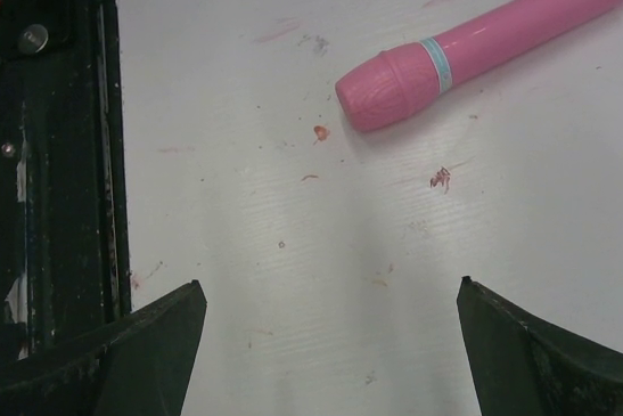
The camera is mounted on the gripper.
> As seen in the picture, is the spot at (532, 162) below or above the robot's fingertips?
above
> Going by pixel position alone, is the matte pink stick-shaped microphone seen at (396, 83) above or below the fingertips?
above
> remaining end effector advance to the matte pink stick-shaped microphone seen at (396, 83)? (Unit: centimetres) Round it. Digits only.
17
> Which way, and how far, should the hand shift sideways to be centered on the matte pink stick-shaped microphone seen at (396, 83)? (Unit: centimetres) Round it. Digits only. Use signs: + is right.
4
